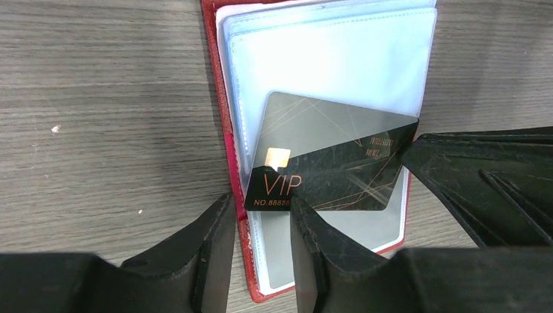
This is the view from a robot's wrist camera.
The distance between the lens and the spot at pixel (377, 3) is 0.130 metres.
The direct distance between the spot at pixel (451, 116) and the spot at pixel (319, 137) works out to 0.094 metres.
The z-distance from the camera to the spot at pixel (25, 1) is 0.095 metres.
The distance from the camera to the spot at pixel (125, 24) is 0.107 metres.
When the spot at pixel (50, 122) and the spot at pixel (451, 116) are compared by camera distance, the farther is the spot at pixel (451, 116).
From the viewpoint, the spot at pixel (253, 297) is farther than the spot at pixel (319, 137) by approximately 0.035 metres.
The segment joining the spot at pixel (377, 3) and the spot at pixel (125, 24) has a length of 0.095 metres.
